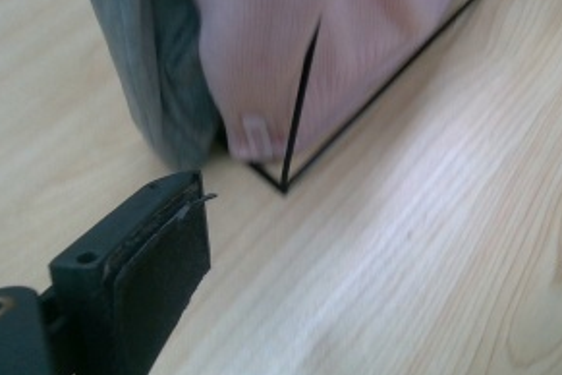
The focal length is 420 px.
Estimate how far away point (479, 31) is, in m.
0.261
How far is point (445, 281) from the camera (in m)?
0.191
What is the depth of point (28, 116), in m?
0.253
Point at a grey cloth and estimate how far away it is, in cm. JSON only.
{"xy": [143, 6], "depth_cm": 15.0}
